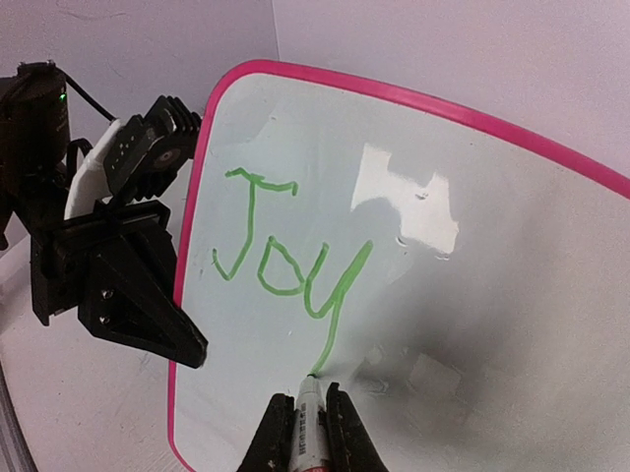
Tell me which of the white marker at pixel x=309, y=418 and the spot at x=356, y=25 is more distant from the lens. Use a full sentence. From the camera's viewpoint, the farther of the white marker at pixel x=309, y=418 and the spot at x=356, y=25 is the spot at x=356, y=25.
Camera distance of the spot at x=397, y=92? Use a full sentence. In camera coordinates, the spot at x=397, y=92 has a depth of 10.0 cm.
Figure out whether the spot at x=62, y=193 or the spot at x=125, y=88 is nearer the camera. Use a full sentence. In this photo, of the spot at x=125, y=88 and the spot at x=62, y=193, the one closer to the camera is the spot at x=62, y=193.
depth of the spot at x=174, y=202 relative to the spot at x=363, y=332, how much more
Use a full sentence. The difference in camera distance, the spot at x=174, y=202 minus the spot at x=363, y=332, is 33.9 cm.
